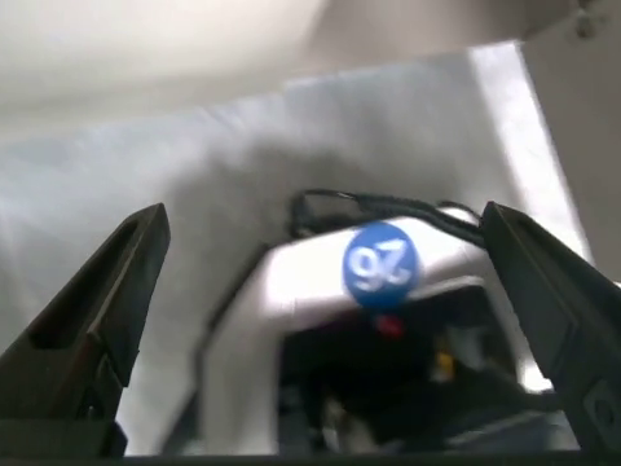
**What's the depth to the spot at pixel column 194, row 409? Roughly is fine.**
47 cm.

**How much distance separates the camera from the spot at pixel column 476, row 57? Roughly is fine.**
77 cm.

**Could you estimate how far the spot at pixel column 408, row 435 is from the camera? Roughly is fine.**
34 cm.

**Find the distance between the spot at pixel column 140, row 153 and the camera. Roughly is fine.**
64 cm.

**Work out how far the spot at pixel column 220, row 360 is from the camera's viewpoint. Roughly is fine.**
46 cm.

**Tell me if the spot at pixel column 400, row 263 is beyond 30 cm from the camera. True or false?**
True.

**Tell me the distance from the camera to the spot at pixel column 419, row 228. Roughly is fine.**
49 cm.

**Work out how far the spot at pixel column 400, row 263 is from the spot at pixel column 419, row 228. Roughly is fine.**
5 cm.

